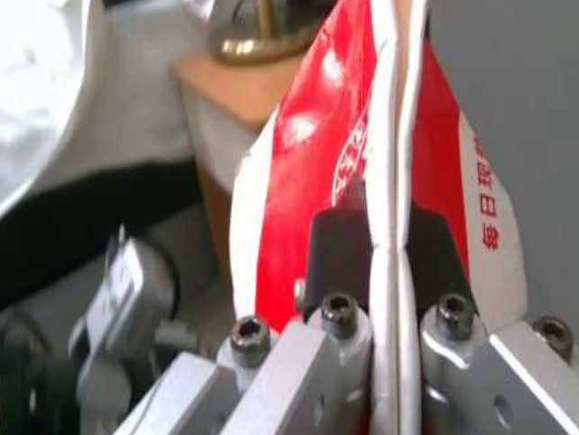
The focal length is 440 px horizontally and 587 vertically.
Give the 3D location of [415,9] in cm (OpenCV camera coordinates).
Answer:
(3.6, -4.5, 12.1)

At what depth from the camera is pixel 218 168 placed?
32.99 inches

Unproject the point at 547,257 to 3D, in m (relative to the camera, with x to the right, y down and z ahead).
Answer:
(0.392, 0.046, 0.630)

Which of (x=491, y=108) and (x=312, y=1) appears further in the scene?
(x=312, y=1)

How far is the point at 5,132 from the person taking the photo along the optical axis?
29.68 inches

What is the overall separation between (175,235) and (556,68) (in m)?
0.792

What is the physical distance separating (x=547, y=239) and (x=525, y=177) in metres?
0.078

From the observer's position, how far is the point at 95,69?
771 millimetres

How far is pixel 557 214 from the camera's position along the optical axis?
58.7 cm

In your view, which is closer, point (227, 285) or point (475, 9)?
point (475, 9)

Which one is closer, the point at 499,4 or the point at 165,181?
the point at 499,4

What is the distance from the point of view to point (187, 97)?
2.831 feet

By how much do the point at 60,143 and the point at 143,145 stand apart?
0.591 feet

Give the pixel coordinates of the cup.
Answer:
(322, 139)

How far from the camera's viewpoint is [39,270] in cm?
89.1

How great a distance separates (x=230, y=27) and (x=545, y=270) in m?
0.669

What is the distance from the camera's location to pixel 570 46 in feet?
1.616

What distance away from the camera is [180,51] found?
2.943 feet
